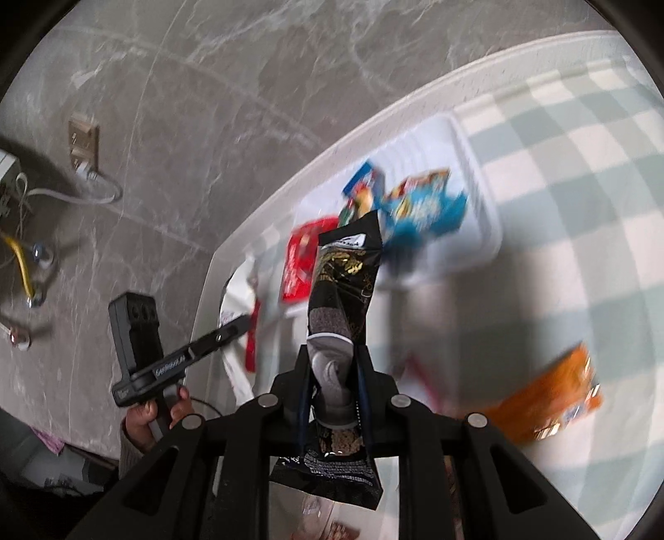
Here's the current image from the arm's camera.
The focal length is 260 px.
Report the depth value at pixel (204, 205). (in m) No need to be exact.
0.46

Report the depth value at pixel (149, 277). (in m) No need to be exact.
0.50

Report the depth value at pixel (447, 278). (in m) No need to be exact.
0.20

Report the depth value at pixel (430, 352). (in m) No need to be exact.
0.19

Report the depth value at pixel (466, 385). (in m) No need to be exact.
0.16

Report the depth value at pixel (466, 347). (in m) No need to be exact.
0.17

